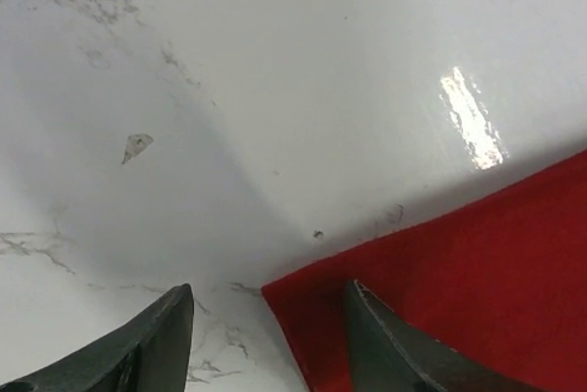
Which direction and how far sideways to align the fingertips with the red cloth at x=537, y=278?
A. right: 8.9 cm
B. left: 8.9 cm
A
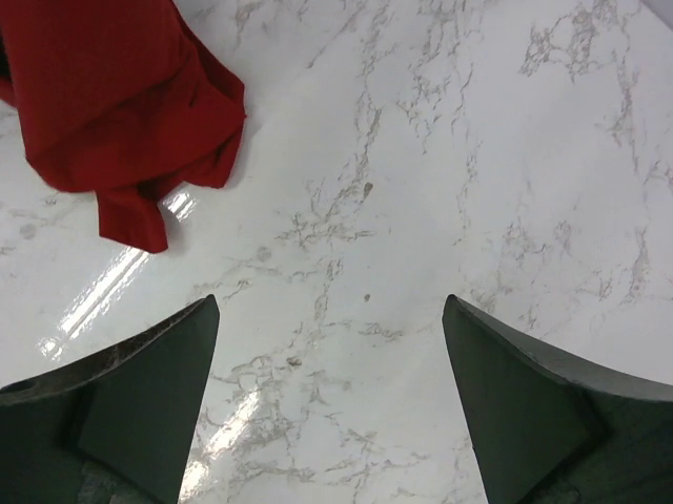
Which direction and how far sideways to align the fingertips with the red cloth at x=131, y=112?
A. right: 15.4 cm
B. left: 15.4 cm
B
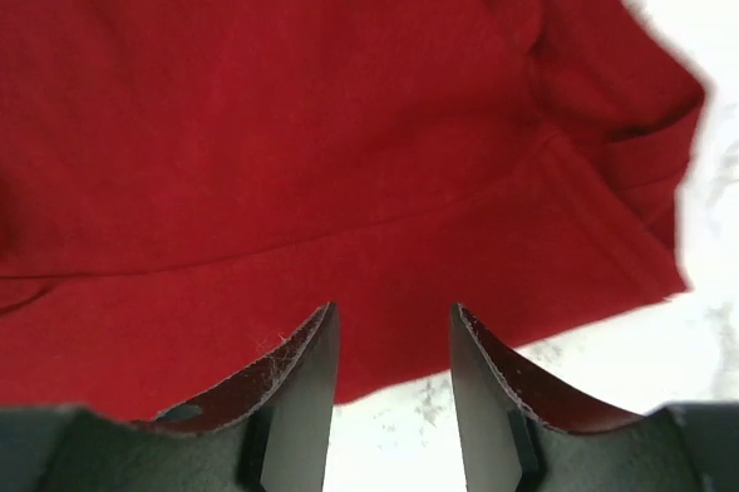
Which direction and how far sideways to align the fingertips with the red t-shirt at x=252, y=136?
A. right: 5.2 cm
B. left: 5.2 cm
B
